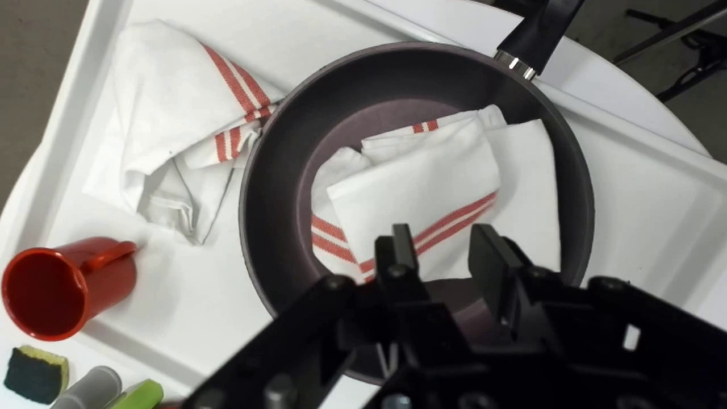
Question: Tell me how far into the scene the spot at (351, 144) sits, measured from the camera. A rough figure will do.
Answer: ~40 cm

Question: Tell me how far into the scene the spot at (522, 344) sits, measured from the camera. A rough figure will do.
Answer: ~12 cm

Question: Tell me how far into the scene the spot at (94, 84) sits, measured from the camera. A rough figure will do.
Answer: ~44 cm

Question: Tell me how far into the scene the spot at (224, 22) sits, measured from the camera. A rough figure will do.
Answer: ~42 cm

Question: Tell me how far into the scene the spot at (494, 73) sits, measured from the camera. A rough figure will do.
Answer: ~34 cm

Question: Tell me how far into the scene the spot at (456, 287) sits, measured from the camera. A rough figure will do.
Answer: ~41 cm

